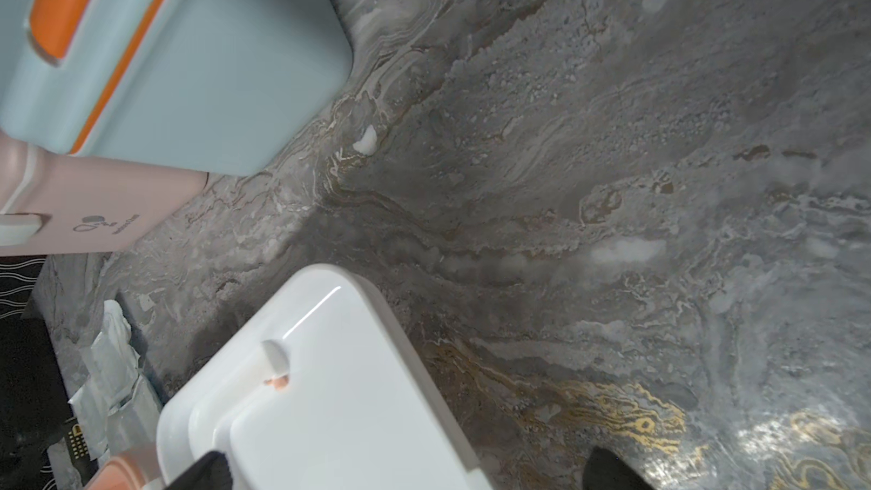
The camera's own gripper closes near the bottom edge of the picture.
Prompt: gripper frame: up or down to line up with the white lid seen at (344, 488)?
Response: down

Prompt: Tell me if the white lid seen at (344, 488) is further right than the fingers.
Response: no

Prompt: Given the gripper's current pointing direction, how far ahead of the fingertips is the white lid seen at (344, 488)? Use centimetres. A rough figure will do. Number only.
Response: 6

